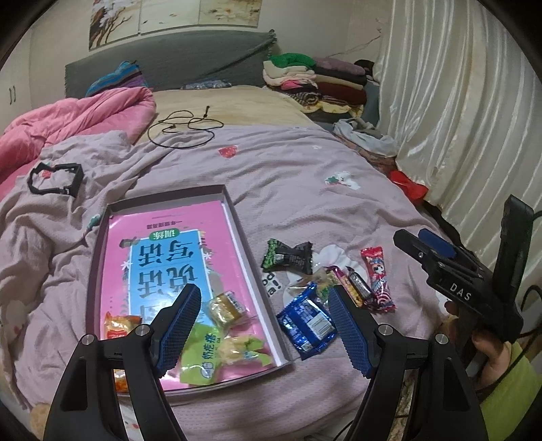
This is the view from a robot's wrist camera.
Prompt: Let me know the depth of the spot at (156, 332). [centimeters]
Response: 7.0 cm.

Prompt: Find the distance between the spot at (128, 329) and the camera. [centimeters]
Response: 17.6 cm.

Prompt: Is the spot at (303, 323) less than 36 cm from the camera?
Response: Yes.

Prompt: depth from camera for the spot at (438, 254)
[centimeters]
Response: 13.7 cm.

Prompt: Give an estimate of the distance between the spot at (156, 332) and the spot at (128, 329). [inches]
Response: 6.4 in.

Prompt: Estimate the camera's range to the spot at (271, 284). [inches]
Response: 10.7 in.

